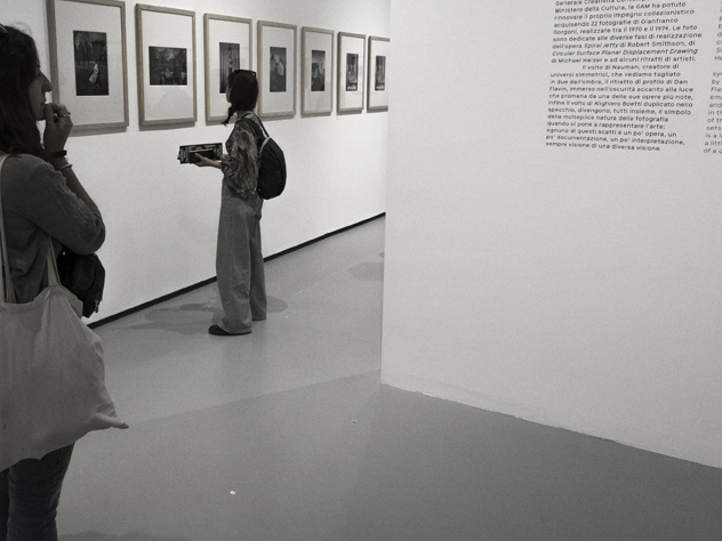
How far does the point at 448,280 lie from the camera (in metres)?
3.81

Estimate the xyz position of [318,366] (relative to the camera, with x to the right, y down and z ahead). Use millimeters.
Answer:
(-286, 596, 4322)

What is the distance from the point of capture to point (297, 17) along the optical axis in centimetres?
659

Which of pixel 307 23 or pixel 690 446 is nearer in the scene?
pixel 690 446

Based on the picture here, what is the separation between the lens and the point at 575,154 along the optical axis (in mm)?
3322

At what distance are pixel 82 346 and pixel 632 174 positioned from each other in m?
2.56

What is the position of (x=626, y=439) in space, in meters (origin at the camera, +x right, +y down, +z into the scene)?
(1.29, 0.82, 3.60)

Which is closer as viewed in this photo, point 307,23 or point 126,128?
point 126,128

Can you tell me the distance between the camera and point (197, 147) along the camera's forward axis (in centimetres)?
458

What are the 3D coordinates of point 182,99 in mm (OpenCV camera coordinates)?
(-1443, -1375, 5203)

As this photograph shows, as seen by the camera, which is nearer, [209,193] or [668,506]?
[668,506]

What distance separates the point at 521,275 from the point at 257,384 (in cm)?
163

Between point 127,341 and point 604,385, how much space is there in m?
2.98

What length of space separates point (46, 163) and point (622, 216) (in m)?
2.63

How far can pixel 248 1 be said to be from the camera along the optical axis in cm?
580

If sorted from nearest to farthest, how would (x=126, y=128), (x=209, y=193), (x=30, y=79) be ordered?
(x=30, y=79)
(x=126, y=128)
(x=209, y=193)

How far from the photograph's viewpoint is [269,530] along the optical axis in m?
2.74

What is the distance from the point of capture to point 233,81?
4384 mm

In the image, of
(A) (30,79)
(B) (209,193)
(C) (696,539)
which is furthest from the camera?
(B) (209,193)

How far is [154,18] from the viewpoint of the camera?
4762mm

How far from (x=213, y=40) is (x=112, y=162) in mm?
1477

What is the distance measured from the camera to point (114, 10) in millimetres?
4421

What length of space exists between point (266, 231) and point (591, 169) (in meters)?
3.95
